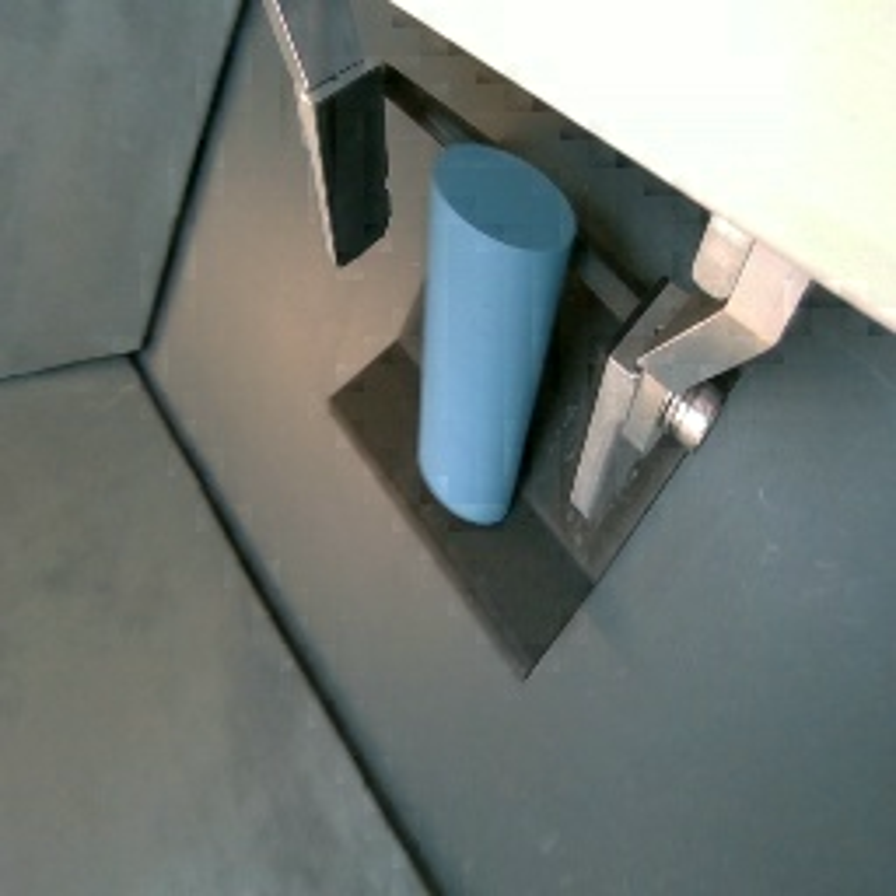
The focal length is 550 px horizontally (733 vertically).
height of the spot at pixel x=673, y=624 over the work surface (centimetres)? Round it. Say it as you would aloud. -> zero centimetres
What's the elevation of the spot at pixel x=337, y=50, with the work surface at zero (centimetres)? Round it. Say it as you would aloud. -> ten centimetres
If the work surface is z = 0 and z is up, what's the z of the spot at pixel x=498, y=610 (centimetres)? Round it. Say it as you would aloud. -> three centimetres
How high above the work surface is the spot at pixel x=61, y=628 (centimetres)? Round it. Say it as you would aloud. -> seven centimetres
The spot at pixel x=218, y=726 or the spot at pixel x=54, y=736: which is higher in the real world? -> the spot at pixel x=54, y=736
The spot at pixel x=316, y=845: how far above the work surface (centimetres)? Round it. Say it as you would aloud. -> three centimetres
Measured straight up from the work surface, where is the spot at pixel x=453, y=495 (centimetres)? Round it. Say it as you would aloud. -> four centimetres
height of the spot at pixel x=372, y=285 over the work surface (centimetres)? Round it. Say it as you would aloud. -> zero centimetres
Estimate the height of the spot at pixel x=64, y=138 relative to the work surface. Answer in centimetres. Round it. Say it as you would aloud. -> five centimetres
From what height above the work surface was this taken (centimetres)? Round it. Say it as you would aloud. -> twenty-one centimetres
